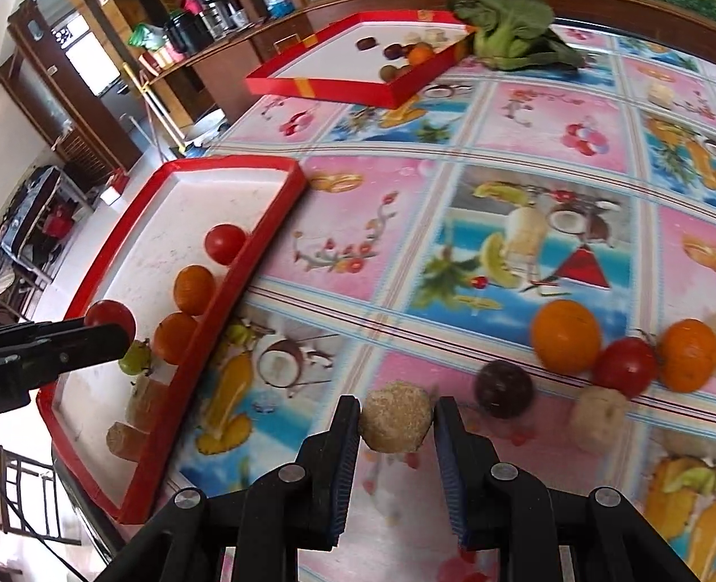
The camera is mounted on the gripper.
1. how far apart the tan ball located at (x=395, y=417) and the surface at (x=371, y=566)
3.5 in or so.
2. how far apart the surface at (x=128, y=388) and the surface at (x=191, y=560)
9.3 in or so.
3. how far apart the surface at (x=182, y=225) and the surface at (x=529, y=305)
11.9 in or so.
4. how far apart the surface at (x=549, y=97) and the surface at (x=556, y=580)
13.9 in or so.
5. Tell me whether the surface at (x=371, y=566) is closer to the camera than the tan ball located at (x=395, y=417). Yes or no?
no
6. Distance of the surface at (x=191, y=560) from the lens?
1.8 in from the camera.
